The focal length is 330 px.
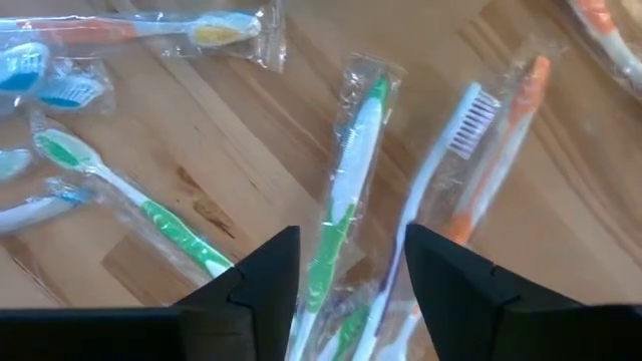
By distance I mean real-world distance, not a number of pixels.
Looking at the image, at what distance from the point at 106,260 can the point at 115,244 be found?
0.014m

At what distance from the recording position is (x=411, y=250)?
0.098m

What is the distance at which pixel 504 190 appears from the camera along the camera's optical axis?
0.500 ft

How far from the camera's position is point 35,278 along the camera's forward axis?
0.668 ft

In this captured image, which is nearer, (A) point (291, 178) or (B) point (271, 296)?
(B) point (271, 296)

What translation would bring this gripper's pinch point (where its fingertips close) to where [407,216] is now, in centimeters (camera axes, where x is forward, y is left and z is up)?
(5.1, -2.9, 0.1)

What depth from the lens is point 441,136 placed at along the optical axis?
15.3 centimetres

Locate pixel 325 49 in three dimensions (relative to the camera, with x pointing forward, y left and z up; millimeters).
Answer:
(153, 1, 61)

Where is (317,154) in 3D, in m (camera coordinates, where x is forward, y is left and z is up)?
(0.164, 0.005, 0.013)

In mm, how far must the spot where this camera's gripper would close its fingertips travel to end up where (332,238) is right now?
47

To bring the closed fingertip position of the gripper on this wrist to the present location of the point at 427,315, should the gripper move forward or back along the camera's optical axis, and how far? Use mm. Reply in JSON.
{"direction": "back", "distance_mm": 22}

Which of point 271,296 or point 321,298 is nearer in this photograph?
point 271,296

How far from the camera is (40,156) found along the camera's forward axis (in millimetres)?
180

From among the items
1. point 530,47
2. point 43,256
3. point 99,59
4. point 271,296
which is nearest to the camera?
point 271,296

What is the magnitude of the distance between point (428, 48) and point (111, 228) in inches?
7.74

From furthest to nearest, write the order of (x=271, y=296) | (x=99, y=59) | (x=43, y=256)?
1. (x=43, y=256)
2. (x=99, y=59)
3. (x=271, y=296)

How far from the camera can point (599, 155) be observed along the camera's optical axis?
143 mm

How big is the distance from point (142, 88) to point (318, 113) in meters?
0.093

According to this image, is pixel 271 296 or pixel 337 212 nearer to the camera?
pixel 271 296

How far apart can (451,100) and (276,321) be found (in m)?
0.125

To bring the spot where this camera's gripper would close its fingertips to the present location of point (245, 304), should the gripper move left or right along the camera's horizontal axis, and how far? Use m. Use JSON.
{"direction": "left", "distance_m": 0.025}

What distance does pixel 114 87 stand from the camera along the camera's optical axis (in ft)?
0.550

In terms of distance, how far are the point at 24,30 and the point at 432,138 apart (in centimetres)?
20.6

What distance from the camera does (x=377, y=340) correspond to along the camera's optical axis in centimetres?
17.1

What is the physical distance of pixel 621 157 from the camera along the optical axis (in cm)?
14.2

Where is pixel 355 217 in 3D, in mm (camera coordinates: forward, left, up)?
(166, -14, -19)

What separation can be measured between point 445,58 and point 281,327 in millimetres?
131
